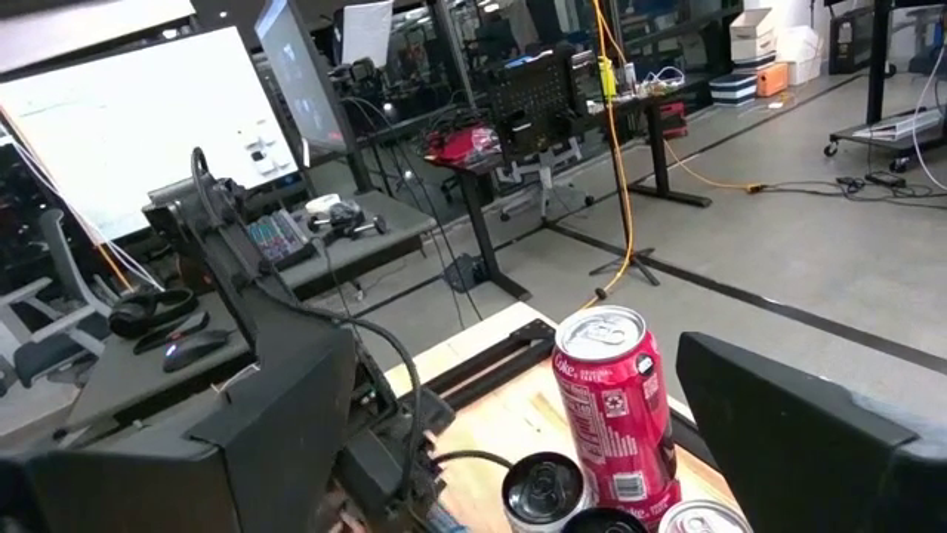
The along-axis distance from the fingertips to the red can @ (610, 400) works out to 0.13 meters.
Centering the tool tip on the red can @ (610, 400) calls for a sideways translation of 0.06 meters to the right.
